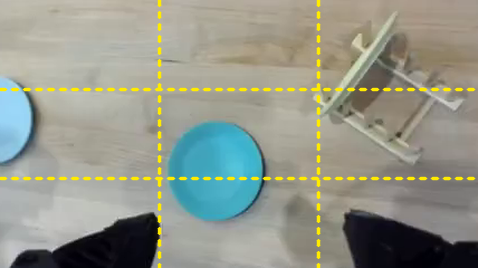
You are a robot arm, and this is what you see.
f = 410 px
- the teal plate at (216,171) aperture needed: 0.12 m
